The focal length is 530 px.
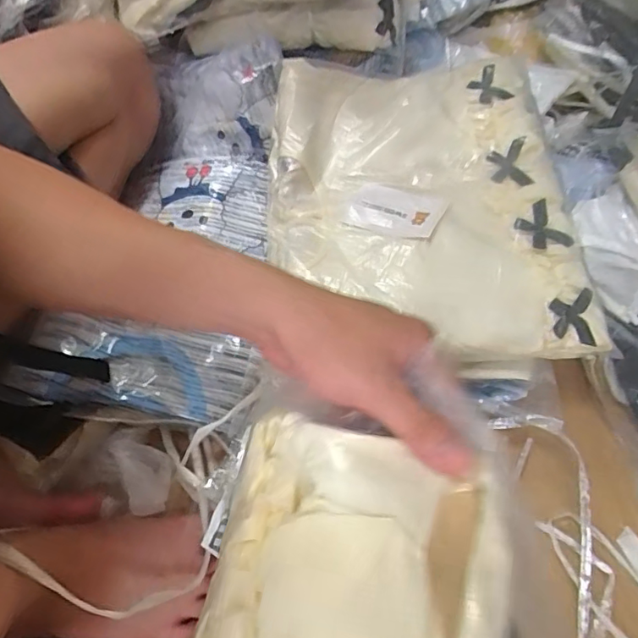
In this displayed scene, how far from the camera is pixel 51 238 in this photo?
11.77 inches

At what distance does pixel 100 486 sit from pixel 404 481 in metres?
0.282

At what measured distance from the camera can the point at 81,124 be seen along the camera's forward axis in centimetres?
52.2

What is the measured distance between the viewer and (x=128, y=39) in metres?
0.532

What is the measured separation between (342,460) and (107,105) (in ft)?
1.402

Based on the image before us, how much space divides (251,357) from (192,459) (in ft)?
0.336

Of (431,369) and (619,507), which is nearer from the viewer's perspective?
(431,369)

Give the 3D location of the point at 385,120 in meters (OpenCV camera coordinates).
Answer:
(0.065, -0.194, 0.518)

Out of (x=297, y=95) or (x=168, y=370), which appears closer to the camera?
(x=168, y=370)

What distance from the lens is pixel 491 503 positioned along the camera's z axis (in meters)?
0.238

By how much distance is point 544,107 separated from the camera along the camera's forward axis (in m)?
0.592

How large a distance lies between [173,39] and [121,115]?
0.463 ft

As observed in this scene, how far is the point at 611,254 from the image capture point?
445 millimetres

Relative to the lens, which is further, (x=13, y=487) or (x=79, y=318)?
(x=79, y=318)

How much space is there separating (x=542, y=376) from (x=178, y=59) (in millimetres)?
504

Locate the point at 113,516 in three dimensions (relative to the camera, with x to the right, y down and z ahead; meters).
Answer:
(-0.163, 0.156, 0.421)

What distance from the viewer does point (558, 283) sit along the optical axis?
412mm

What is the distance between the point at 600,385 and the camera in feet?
1.551

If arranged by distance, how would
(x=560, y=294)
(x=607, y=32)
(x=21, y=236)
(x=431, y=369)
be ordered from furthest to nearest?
1. (x=607, y=32)
2. (x=560, y=294)
3. (x=21, y=236)
4. (x=431, y=369)

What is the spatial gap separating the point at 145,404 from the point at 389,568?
286mm

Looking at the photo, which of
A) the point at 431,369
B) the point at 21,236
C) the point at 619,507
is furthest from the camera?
the point at 619,507

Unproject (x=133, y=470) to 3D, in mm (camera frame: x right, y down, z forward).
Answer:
(-140, 114, 400)

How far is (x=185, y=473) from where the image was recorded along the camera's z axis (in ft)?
1.451
